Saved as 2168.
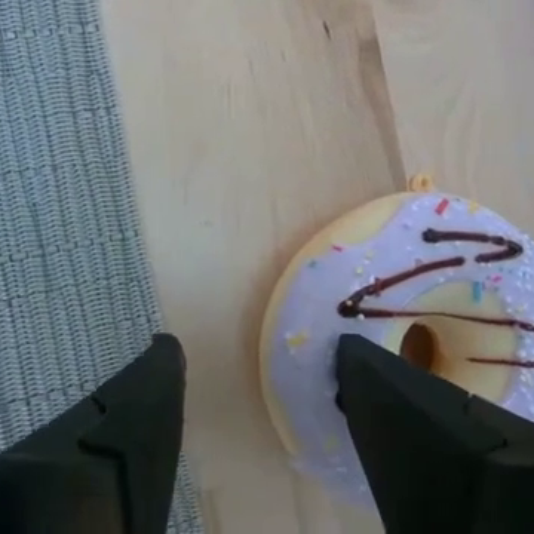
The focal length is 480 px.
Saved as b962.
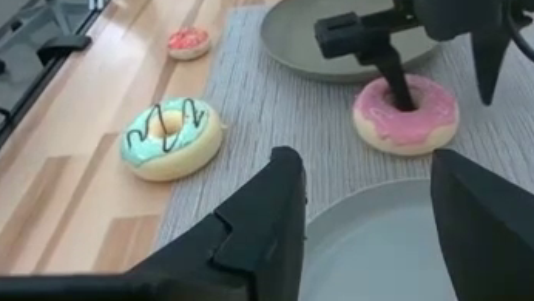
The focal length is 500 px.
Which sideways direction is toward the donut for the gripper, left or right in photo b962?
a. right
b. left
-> a
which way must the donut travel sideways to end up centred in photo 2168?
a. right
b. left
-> b
